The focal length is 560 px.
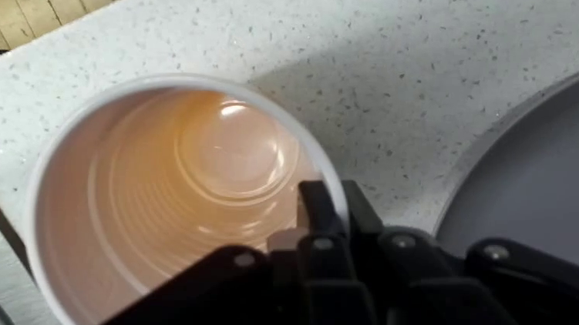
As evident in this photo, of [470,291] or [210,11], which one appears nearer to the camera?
[470,291]

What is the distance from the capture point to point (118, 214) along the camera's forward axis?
208mm

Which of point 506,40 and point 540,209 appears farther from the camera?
point 540,209

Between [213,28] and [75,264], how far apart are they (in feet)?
0.482

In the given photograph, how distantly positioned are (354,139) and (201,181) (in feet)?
0.309

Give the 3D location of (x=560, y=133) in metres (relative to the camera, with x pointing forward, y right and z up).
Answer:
(0.316, 0.142, 0.015)

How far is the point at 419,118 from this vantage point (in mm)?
309

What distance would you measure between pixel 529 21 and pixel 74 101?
237mm

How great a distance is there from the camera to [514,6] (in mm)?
297

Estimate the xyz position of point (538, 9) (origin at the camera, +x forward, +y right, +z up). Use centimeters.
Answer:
(29.9, 12.5, 7.7)

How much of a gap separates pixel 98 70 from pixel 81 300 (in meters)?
0.142

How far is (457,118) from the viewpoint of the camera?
0.311 meters

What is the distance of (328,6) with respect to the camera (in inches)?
11.25

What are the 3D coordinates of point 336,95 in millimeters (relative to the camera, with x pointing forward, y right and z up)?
(300, 24, 35)

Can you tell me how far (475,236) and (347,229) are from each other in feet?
0.666

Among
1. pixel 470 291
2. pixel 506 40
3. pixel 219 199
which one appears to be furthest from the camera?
pixel 506 40

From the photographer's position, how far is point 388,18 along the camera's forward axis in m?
0.291

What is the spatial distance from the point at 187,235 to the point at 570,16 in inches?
8.79

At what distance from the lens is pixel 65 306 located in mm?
169

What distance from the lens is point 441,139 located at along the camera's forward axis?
1.029ft

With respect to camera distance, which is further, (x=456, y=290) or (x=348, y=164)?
(x=348, y=164)

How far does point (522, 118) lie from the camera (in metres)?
0.299

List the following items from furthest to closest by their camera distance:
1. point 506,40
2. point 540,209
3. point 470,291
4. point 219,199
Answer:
point 540,209
point 506,40
point 219,199
point 470,291
